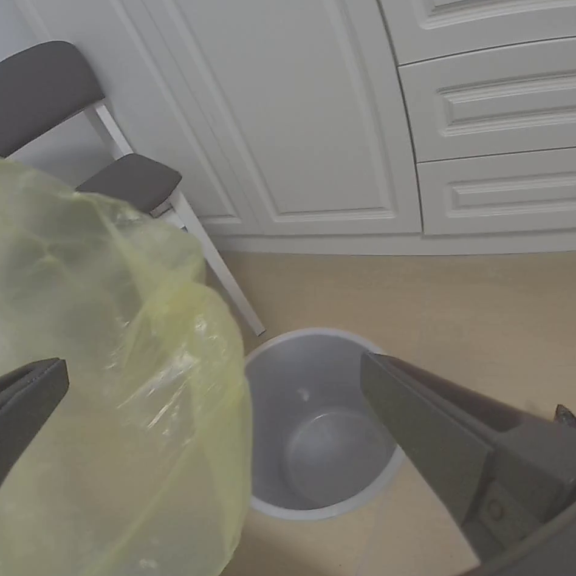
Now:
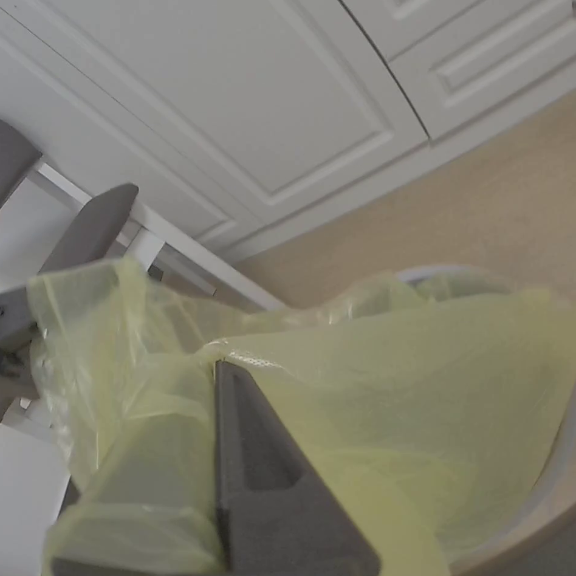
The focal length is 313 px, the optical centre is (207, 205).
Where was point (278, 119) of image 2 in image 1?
[311, 162]
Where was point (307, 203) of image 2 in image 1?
[303, 233]
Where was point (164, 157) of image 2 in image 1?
[206, 146]
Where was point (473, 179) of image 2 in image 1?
[440, 280]
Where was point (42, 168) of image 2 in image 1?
[99, 109]
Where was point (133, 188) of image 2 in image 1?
[179, 176]
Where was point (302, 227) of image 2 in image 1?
[291, 249]
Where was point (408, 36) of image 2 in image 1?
[443, 151]
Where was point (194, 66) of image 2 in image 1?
[264, 91]
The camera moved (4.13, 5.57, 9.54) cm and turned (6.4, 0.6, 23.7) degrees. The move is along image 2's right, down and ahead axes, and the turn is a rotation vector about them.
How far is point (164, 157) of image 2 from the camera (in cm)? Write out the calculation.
Match in image 1: (206, 146)
Lens distortion: small
With the camera's turn undone = (206, 146) rotated by (-6.4, -0.6, -23.7) degrees = (187, 187)
Parallax in y = 187 - 157 = 30 px
Pixels from centre = 187 - 205 = -18 px
Depth = (focal length × move down - pixels from centre × move ahead) / parallax = (313 × 5.57 - (-18) × 9.54) / 30 = (1743.41 - (-171.72)) / 30 = 1915.13 / 30 = 63.8 cm
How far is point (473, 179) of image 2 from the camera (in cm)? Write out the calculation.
Match in image 1: (440, 280)
Lens distortion: too large to triangulate
Depth ≈ 46.6 cm
